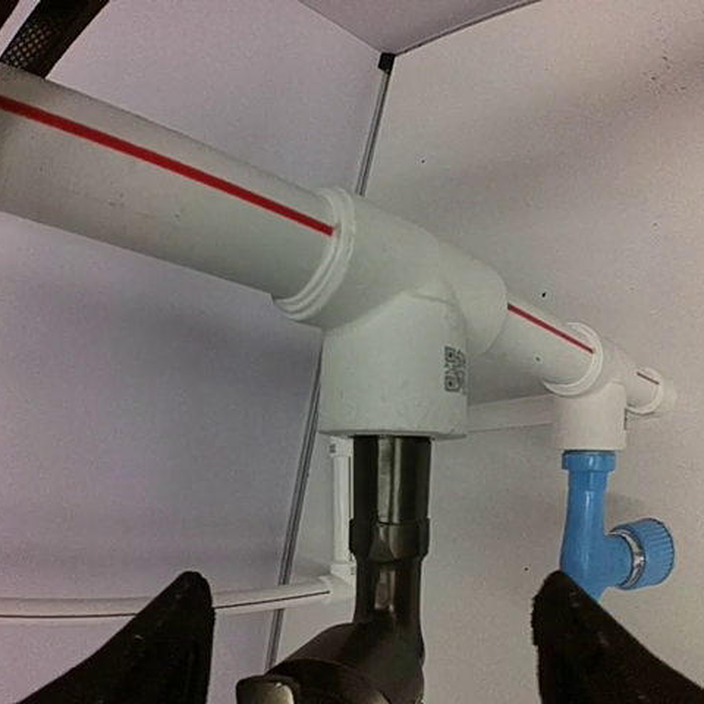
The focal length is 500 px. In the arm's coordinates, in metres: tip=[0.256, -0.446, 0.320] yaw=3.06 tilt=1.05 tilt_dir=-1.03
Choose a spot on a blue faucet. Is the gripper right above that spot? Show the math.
Blue faucet: pixel (631, 558)
Going straight down, the gripper lands at: (650, 527)
Offset right in the image ≈ -0.005 m
Offset up in the image ≈ -0.013 m
Image right, in the arm's axes = (cos(yaw), sin(yaw)) = (cos(3.06), sin(3.06)) = (-0.997, 0.082)
Image up, in the arm's axes = (-sin(yaw), cos(yaw)) = (-0.082, -0.997)
Move = offset right × image right + offset up × image up = -0.005 × (-0.997, 0.082) + (-0.013) × (-0.082, -0.997) = (0.006, 0.013) m
Goal = tip + move = (0.256, -0.446) + (0.006, 0.013) = (0.262, -0.433) m
Length of the move = √(0.006² + 0.013²) = 0.014 m
Lined up (within 0.02 m)? 0.014 < 0.02, so yes
